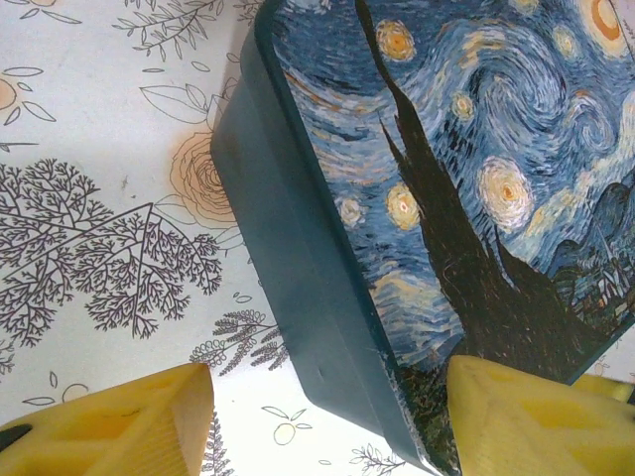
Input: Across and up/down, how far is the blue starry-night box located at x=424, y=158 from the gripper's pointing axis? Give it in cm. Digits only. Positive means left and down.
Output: (-2.6, -4.6)
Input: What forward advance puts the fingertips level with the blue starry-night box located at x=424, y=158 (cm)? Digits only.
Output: 3.3
